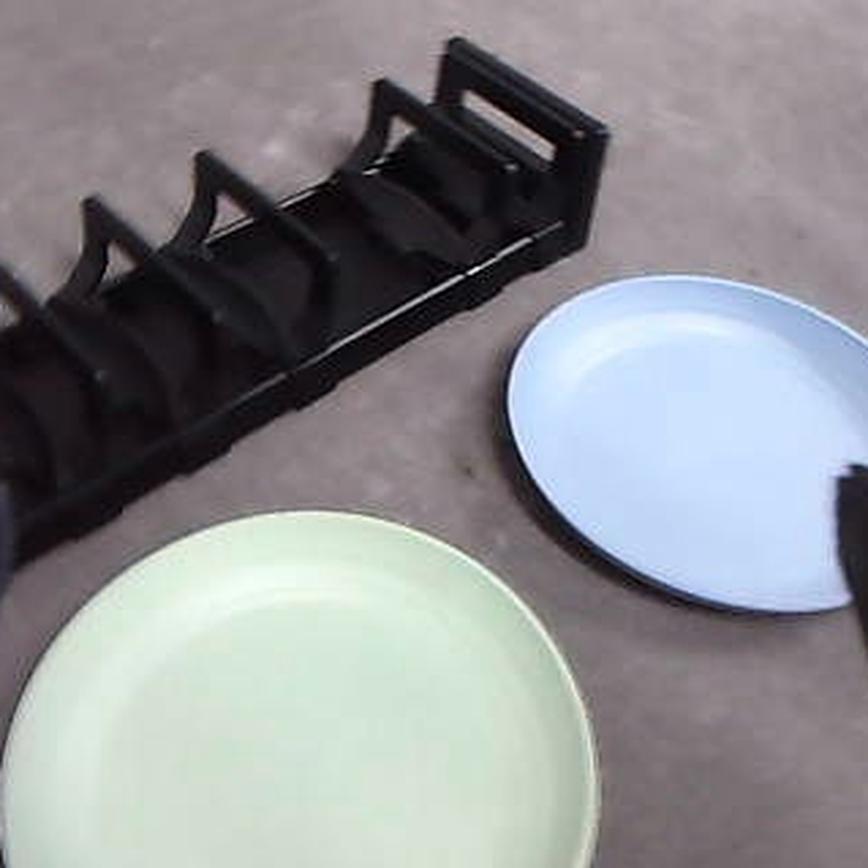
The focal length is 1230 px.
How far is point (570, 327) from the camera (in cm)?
61.6
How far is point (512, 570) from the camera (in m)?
0.520
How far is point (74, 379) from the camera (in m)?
0.551
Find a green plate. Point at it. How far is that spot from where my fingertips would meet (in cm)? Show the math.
Where the fingertips would meet: pixel (426, 512), depth: about 13.3 cm
Green plate: pixel (306, 711), depth: about 46.0 cm
Ahead = object depth - fingertip depth = 46.0 - 13.3 = 32.7 cm
Right of the fingertips: about -4.5 cm
Down from the fingertips: about 14.0 cm
Total distance = sqrt(ahead^2 + right^2 + down^2) = sqrt(32.7^2 + (-4.5)^2 + 14.0^2) = 35.9 cm
